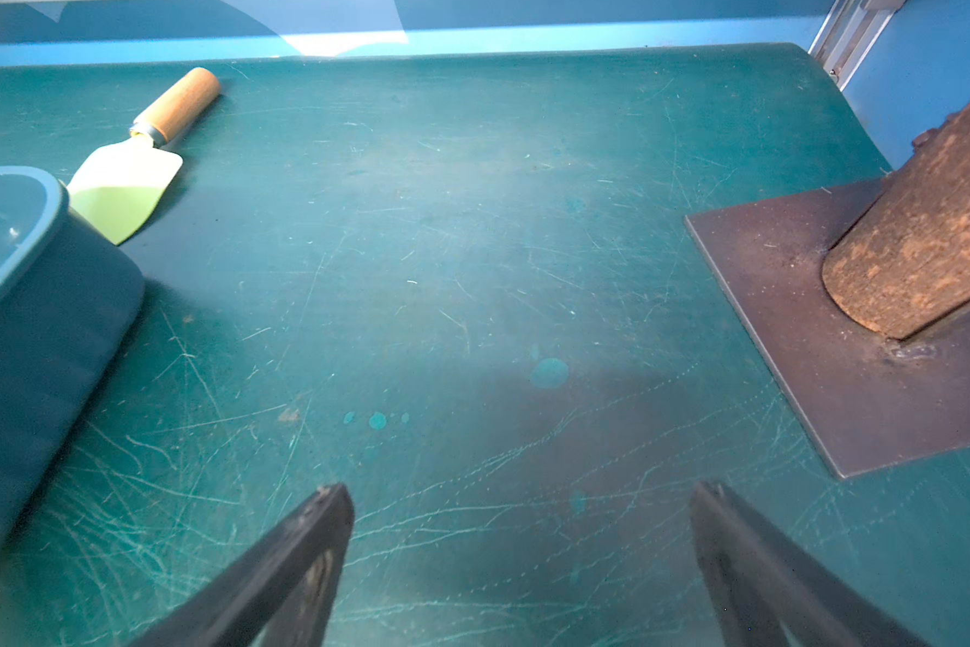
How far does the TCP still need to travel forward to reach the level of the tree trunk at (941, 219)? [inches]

About 3.5 inches.

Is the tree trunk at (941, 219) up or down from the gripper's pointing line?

Up.

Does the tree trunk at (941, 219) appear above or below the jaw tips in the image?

Above.

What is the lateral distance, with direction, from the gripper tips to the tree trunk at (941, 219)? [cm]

17.6 centimeters to the right.

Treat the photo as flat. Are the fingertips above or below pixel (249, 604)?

Above.

